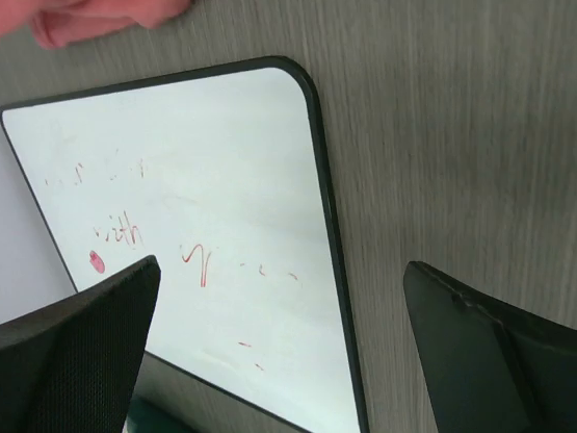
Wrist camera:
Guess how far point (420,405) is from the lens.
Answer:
Roughly 0.258 meters
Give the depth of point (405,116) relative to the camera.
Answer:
Roughly 0.185 meters
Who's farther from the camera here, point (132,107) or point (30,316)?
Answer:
Point (132,107)
